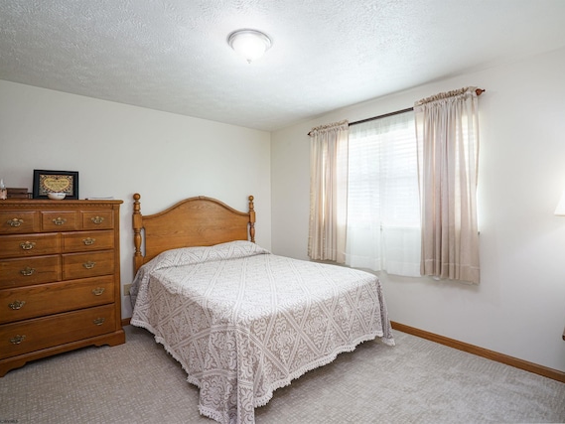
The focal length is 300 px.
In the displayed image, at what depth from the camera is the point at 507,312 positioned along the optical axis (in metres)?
2.31

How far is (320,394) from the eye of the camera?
78.6 inches

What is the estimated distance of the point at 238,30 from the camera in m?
1.91

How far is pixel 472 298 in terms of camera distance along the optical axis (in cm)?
250

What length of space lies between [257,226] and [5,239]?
8.91ft

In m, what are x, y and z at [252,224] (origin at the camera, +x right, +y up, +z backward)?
(-0.42, -0.18, -4.27)

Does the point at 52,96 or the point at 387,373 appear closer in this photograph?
the point at 387,373

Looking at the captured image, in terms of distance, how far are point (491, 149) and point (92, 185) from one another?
3.72 meters

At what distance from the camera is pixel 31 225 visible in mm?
2417

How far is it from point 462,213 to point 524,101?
961mm

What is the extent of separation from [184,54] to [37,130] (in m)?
1.71

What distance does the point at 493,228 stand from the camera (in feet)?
7.81

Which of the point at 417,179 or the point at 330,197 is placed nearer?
the point at 417,179

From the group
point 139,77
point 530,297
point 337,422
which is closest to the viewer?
point 337,422

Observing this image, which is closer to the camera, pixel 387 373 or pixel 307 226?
pixel 387 373

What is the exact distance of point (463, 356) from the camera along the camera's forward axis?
2.45 metres

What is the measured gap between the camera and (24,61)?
7.67 ft

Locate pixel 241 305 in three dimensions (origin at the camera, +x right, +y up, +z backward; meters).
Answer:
(-0.26, -0.59, -1.90)

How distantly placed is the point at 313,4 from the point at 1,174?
2.93 m

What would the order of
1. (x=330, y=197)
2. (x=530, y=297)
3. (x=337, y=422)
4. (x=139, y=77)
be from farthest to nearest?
(x=330, y=197) > (x=139, y=77) > (x=530, y=297) > (x=337, y=422)

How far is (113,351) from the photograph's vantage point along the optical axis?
2.68 m

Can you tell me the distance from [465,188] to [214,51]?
7.41 ft

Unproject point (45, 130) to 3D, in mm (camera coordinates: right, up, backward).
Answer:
(-2221, 765, -2871)
